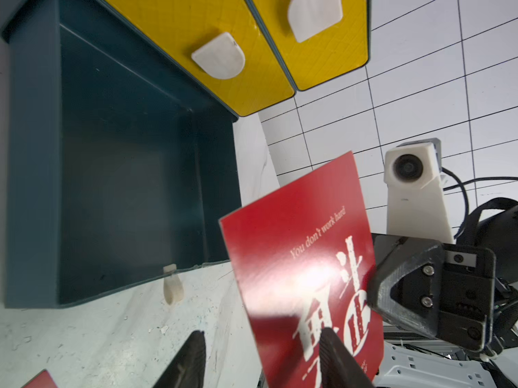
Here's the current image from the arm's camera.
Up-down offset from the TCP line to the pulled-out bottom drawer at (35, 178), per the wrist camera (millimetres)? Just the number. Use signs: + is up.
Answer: +45
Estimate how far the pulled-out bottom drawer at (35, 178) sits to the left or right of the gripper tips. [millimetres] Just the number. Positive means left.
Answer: +117
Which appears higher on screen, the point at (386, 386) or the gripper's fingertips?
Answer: the gripper's fingertips
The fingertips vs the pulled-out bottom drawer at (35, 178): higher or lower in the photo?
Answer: lower
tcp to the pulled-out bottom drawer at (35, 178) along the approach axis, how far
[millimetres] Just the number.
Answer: 53
